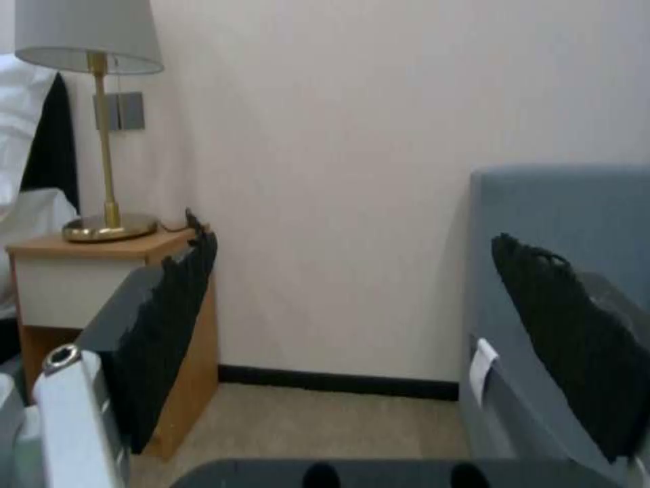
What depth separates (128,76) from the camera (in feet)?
3.630

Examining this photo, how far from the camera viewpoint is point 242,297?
1155 mm

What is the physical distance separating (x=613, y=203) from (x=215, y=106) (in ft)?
3.713

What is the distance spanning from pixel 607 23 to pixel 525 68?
21.3 centimetres

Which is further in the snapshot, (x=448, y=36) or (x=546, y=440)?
(x=448, y=36)

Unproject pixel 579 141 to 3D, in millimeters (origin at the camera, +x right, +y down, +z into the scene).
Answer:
(738, -227, 954)

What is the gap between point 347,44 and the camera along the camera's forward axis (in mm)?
1007

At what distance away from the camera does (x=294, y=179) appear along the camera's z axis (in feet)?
3.556

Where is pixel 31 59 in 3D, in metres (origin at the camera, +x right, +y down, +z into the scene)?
(-0.773, -0.366, 0.866)

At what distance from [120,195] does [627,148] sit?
1.611m

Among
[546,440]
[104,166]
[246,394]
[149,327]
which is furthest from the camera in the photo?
[246,394]

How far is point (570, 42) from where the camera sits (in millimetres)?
922

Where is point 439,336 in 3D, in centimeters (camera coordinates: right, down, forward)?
(37.6, 22.5, 108.6)

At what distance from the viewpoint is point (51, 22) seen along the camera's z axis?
75.6cm

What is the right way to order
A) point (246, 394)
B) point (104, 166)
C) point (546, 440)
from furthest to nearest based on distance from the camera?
point (246, 394), point (104, 166), point (546, 440)

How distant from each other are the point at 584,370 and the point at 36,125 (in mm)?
1416

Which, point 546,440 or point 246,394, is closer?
point 546,440

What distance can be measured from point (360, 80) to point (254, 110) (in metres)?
0.349

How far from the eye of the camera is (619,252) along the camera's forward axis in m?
0.791

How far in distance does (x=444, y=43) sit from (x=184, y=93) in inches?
32.79

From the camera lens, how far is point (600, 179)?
2.627ft

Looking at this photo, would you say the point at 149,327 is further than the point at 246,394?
No

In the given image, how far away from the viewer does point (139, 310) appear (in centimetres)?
8.0
